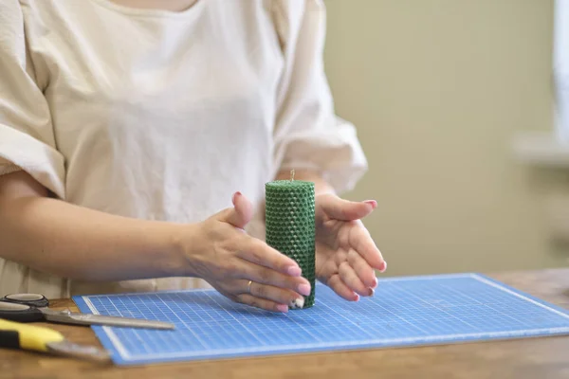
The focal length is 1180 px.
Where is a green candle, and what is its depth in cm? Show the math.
Position in the image: (293, 225)
Edge pixels: (283, 180), (310, 306)
Size in pixels = sqrt((310 - 283)^2 + (306 - 180)^2) = 129 px
Physical size ≈ 13.0 cm
Distance from the camera = focal length * physical size / size in pixels = 1180 * 13.0 / 129 = 118.9 cm
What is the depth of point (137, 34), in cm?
137.8
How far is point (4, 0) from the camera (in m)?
1.29
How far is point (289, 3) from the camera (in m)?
1.44
